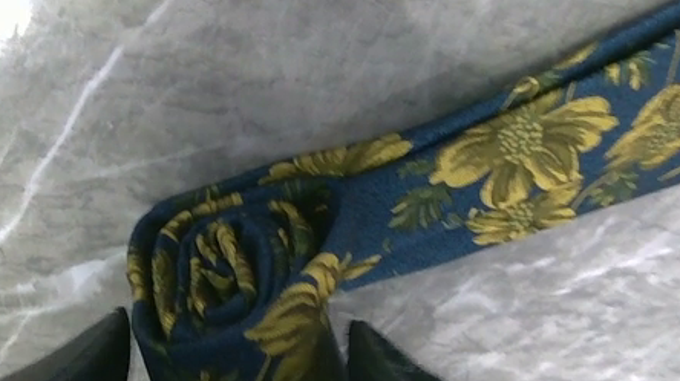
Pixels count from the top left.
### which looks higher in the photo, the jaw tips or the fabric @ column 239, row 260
The fabric @ column 239, row 260.

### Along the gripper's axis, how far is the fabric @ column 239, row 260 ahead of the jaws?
0.7 centimetres forward.

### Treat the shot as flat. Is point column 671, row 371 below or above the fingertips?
Below.

